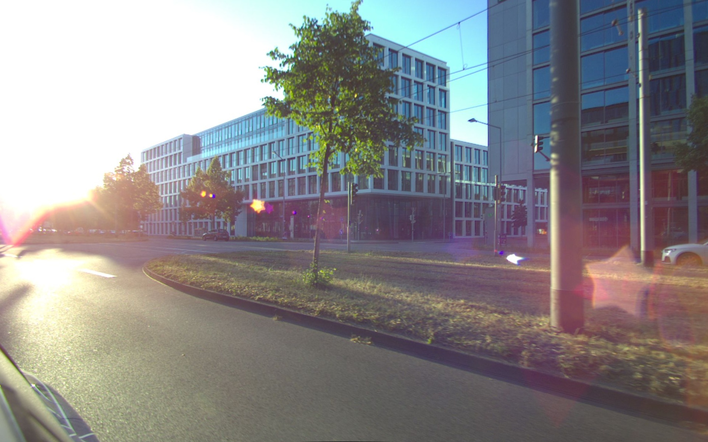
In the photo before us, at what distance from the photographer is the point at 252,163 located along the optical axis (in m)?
70.3

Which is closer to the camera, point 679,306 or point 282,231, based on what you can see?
point 679,306

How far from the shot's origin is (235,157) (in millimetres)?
73728

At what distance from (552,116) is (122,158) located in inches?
2082

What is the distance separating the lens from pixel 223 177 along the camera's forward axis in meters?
54.6

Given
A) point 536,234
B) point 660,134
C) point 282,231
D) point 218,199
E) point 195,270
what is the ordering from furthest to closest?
point 218,199 → point 282,231 → point 536,234 → point 660,134 → point 195,270

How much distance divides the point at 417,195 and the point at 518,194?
118ft

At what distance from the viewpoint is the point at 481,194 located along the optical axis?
7191 cm

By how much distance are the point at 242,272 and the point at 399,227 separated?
5114cm

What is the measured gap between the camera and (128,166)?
45885 millimetres

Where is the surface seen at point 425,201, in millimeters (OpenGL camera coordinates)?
(13207, 3094, -63179)

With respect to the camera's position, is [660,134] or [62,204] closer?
[660,134]

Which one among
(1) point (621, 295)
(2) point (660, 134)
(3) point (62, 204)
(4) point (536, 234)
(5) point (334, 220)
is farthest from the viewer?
(3) point (62, 204)

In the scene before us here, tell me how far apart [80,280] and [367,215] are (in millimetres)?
46910

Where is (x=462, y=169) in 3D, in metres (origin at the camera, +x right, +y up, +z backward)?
(21.32, 9.11, -68.81)

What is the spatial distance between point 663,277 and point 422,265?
654cm

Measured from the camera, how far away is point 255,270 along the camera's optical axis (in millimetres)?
10565

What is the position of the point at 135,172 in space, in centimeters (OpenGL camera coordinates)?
(-2658, 570, -4587)

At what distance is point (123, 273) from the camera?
1157 cm

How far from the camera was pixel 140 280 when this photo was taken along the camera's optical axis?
10069 millimetres

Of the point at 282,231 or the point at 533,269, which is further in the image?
the point at 282,231

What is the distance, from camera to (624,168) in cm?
3190

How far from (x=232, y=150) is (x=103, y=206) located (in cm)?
2779
